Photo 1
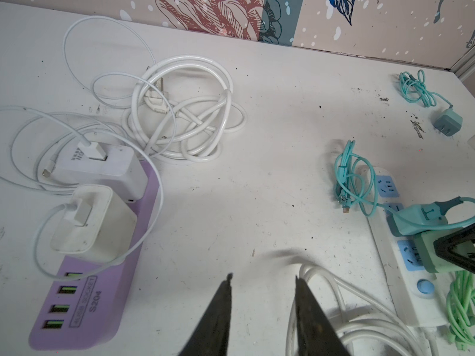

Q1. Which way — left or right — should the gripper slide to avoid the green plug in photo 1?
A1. left

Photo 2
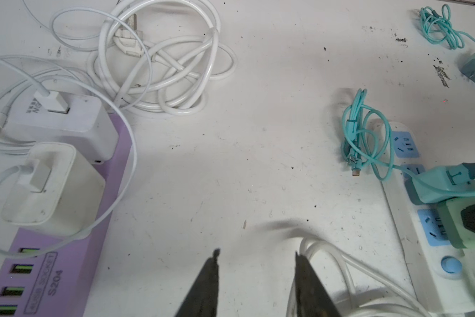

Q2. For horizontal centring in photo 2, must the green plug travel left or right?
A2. left

